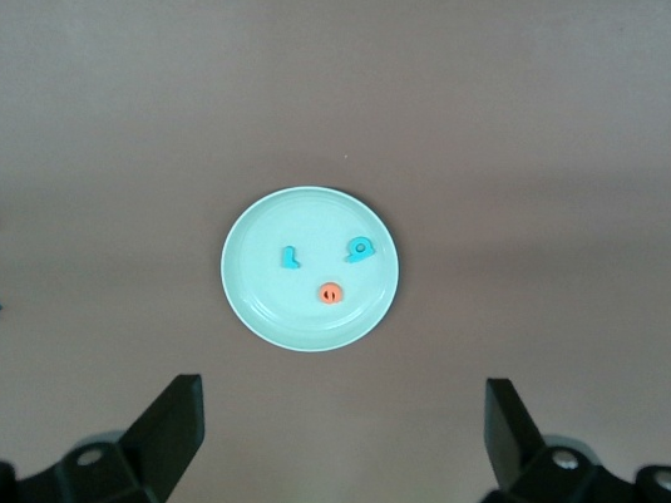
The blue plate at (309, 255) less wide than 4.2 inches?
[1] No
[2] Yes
[1]
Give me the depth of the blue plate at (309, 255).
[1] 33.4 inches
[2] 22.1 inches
[2]
